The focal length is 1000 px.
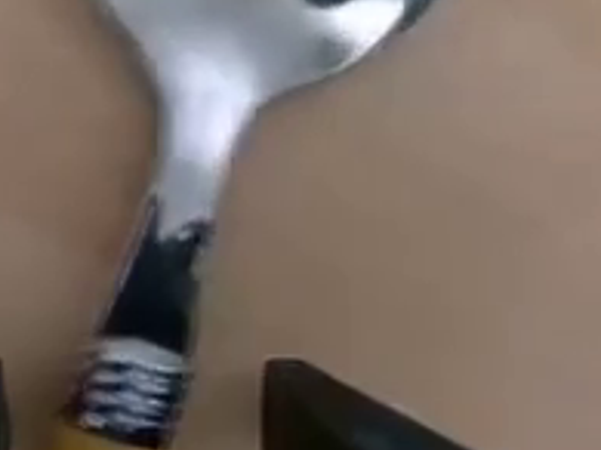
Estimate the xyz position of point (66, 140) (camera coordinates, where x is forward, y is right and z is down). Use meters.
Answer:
(0.105, -0.025, -0.009)

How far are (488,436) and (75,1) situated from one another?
6.9 centimetres

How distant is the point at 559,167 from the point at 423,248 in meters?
0.018

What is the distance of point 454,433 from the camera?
12.2 centimetres

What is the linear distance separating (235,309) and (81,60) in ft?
0.107

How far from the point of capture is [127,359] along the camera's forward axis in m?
0.103

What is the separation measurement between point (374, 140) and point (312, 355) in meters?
0.025

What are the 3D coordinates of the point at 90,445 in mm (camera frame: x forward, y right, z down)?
(103, -22, 23)

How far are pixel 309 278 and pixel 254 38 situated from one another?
0.092 ft

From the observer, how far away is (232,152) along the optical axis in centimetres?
10.6

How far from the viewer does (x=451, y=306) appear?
11.9cm

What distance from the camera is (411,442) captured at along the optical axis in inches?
3.47

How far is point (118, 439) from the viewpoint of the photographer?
0.104 metres

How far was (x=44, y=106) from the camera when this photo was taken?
104 mm

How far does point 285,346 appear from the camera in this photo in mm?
116

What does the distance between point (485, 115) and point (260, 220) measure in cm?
2.8

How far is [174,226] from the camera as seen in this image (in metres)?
0.104

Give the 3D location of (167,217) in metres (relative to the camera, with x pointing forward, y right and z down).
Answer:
(0.104, -0.014, -0.001)
